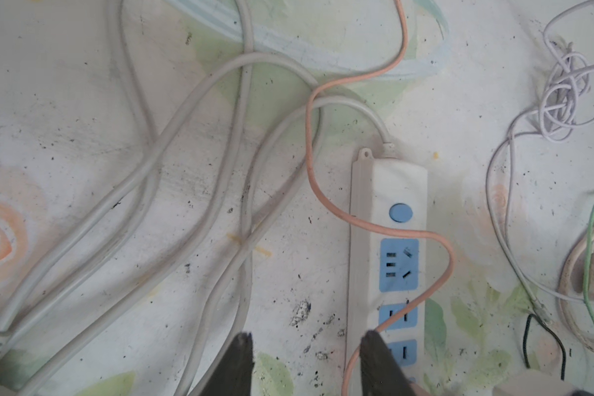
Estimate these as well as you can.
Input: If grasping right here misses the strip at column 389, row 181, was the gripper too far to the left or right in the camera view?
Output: Left
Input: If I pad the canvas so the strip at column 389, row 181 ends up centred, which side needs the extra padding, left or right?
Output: Right
